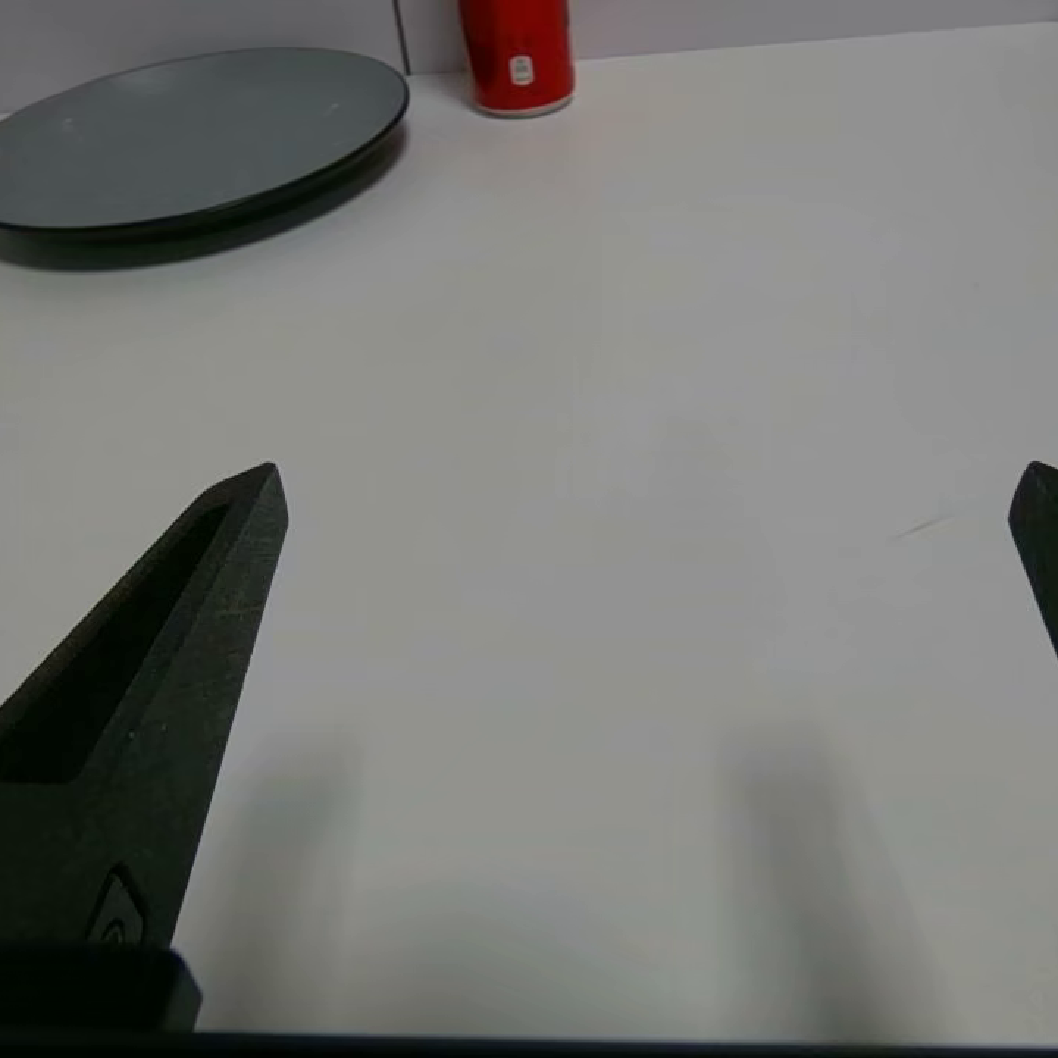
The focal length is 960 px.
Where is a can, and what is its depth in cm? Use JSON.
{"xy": [532, 85], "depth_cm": 50.3}
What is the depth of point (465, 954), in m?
0.183
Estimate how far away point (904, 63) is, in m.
0.529
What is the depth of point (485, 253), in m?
0.399
